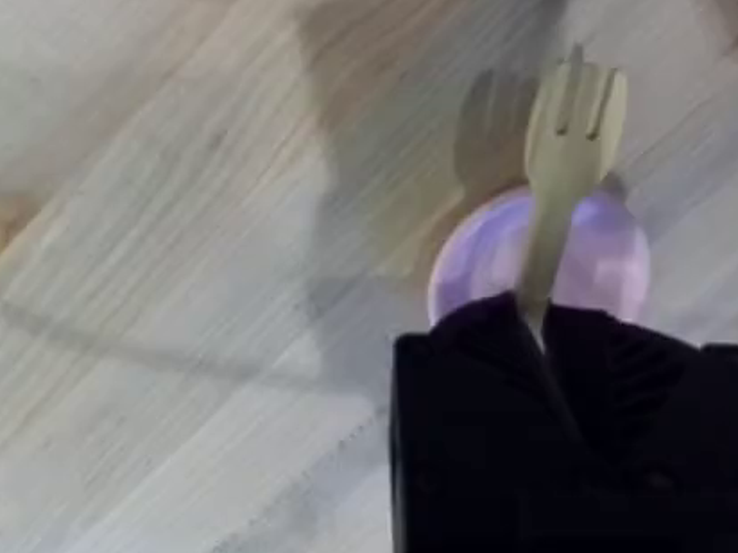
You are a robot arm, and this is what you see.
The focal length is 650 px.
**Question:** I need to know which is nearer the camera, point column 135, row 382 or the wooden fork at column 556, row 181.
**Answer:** wooden fork at column 556, row 181

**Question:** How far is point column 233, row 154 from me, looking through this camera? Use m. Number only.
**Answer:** 0.205

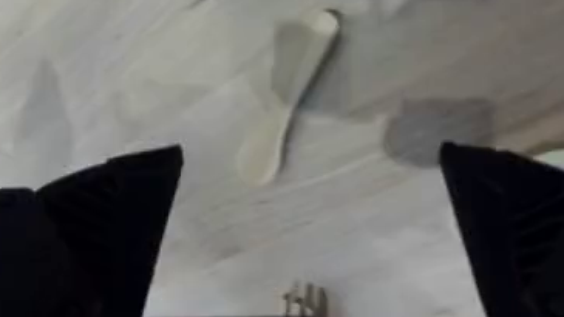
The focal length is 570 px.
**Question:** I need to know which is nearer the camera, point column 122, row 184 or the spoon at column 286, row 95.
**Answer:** point column 122, row 184

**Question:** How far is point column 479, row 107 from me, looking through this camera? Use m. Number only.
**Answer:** 0.262

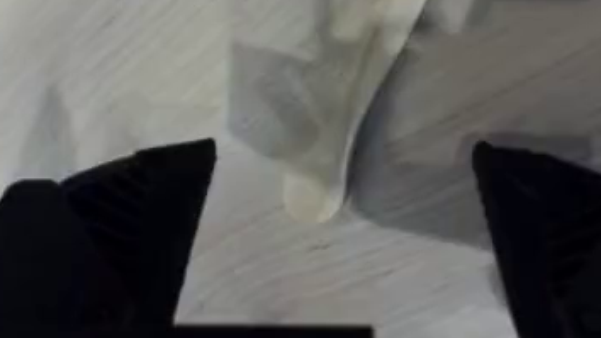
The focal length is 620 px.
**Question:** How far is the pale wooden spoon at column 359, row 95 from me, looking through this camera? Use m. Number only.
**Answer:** 0.221

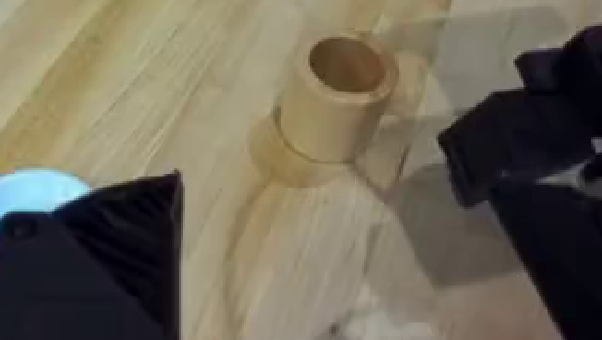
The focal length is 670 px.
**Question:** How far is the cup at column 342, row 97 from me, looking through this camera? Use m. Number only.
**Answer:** 0.375

